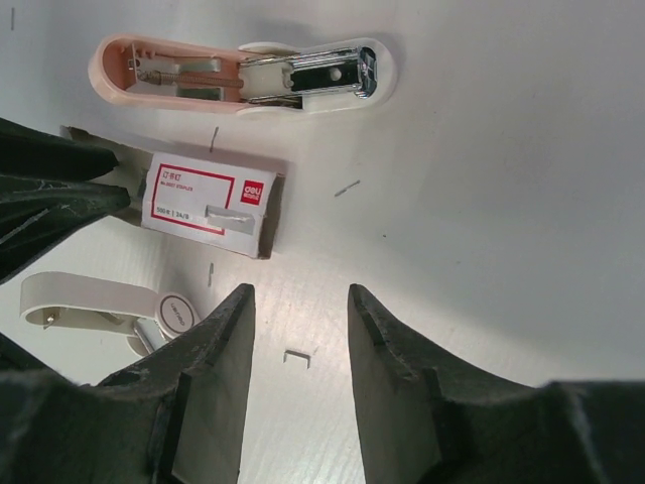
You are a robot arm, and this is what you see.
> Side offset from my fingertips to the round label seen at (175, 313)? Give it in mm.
About 63 mm left.
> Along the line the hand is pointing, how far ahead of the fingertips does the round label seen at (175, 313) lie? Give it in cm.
2.8 cm or so.
